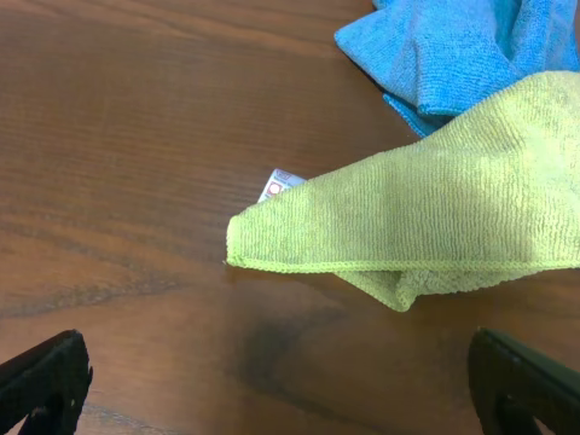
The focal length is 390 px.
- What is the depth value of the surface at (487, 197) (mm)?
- Around 182 mm.
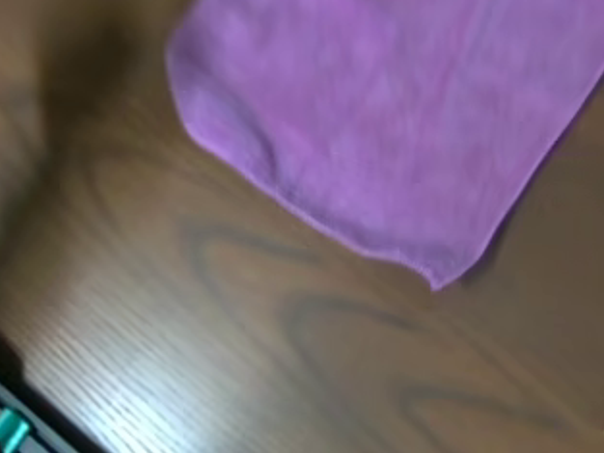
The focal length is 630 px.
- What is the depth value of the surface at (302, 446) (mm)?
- Around 425 mm.
